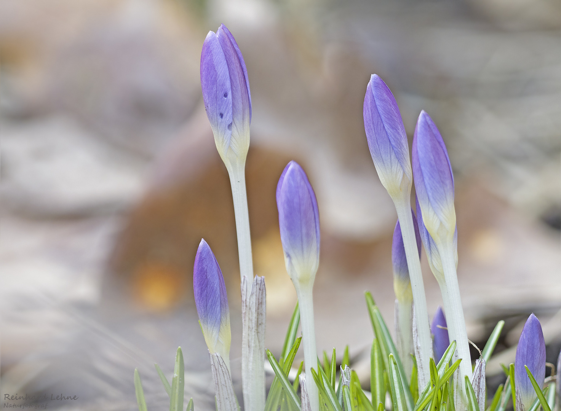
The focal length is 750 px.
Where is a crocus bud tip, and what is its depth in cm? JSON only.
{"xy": [298, 222], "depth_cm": 17.5}
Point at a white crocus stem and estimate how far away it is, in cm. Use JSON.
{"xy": [416, 291], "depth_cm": 18.5}
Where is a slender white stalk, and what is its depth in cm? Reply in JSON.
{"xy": [248, 309], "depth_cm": 18.7}
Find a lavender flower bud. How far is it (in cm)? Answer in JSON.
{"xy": [226, 94], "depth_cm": 18.4}
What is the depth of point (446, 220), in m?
0.177
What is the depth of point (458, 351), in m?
0.181
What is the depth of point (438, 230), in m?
0.179
